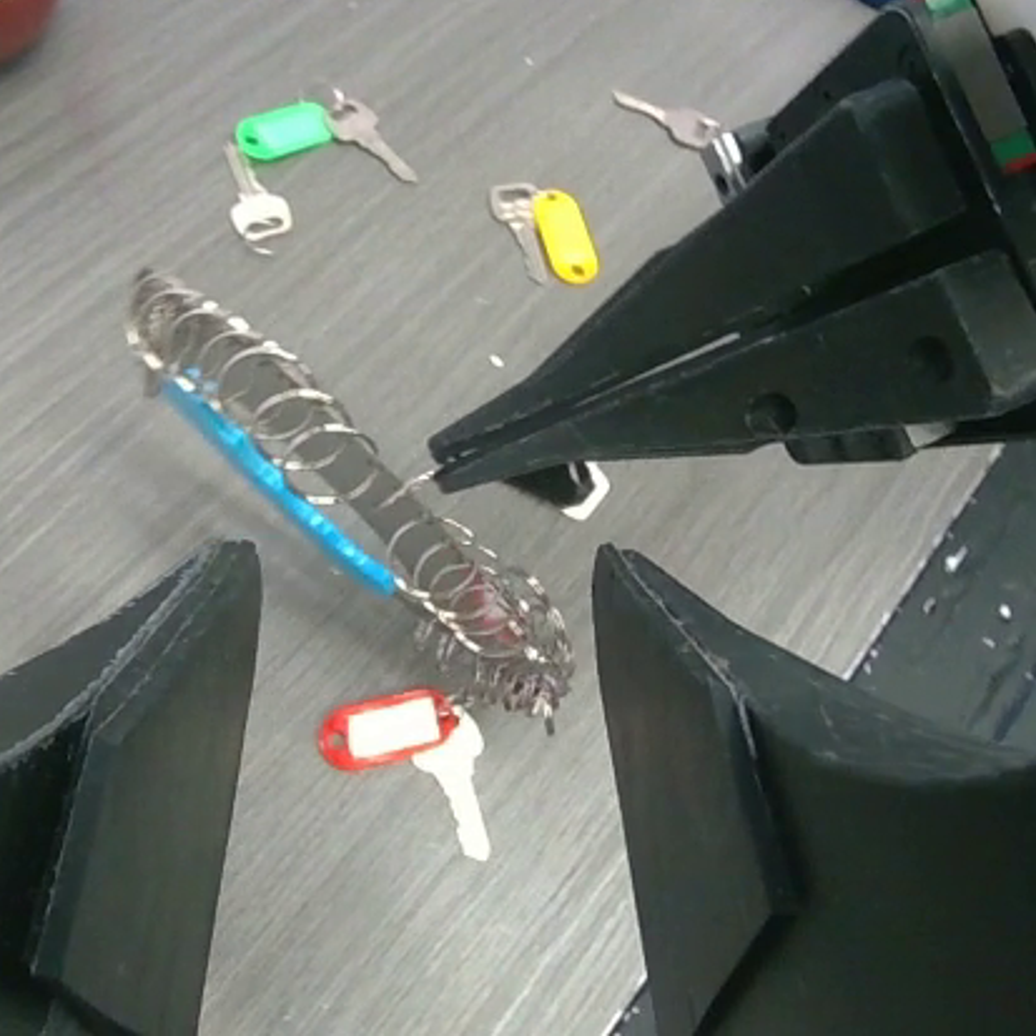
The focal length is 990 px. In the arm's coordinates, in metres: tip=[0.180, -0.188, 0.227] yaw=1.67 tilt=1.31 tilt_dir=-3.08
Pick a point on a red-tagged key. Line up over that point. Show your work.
Red-tagged key: pixel (375, 733)
Where the gripper would land: (337, 748)
Error right in the image ≈ 0.014 m
Error up in the image ≈ 0.006 m
Image right, in the arm's axes = (cos(yaw), sin(yaw)) = (cos(1.67), sin(1.67)) = (-0.099, 0.995)
Image up, in the arm's axes = (-sin(yaw), cos(yaw)) = (-0.995, -0.099)
Move = error right · image right + error up · image up = 0.014 · (-0.099, 0.995) + 0.006 · (-0.995, -0.099) = (-0.007, 0.013) m
Target = tip + move = (0.180, -0.188) + (-0.007, 0.013) = (0.173, -0.175) m
Distance to move = √((-0.007)² + 0.013²) = 0.015 m
Lined up before moving (within 0.02 m)? 0.015 < 0.02, so yes
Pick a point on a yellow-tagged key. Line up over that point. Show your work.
Yellow-tagged key: pixel (558, 219)
Where the gripper would land: (337, 748)
Error right in the image ≈ 0.090 m
Error up in the image ≈ 0.230 m
Image right, in the arm's axes = (cos(yaw), sin(yaw)) = (cos(1.67), sin(1.67)) = (-0.099, 0.995)
Image up, in the arm's axes = (-sin(yaw), cos(yaw)) = (-0.995, -0.099)
Move = error right · image right + error up · image up = 0.090 · (-0.099, 0.995) + 0.230 · (-0.995, -0.099) = (-0.238, 0.067) m
Target = tip + move = (0.180, -0.188) + (-0.238, 0.067) = (-0.058, -0.121) m
Distance to move = √((-0.238)² + 0.067²) = 0.247 m
Lined up before moving (within 0.02 m)? 0.247 ≥ 0.02, so no
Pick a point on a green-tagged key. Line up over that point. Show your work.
Green-tagged key: pixel (274, 134)
Where the gripper would land: (337, 748)
Error right in the image ≈ -0.038 m
Error up in the image ≈ 0.261 m
Image right, in the arm's axes = (cos(yaw), sin(yaw)) = (cos(1.67), sin(1.67)) = (-0.099, 0.995)
Image up, in the arm's axes = (-sin(yaw), cos(yaw)) = (-0.995, -0.099)
Move = error right · image right + error up · image up = -0.038 · (-0.099, 0.995) + 0.261 · (-0.995, -0.099) = (-0.256, -0.064) m
Target = tip + move = (0.180, -0.188) + (-0.256, -0.064) = (-0.076, -0.252) m
Distance to move = √((-0.256)² + (-0.064)²) = 0.264 m
Lined up before moving (within 0.02 m)? 0.264 ≥ 0.02, so no
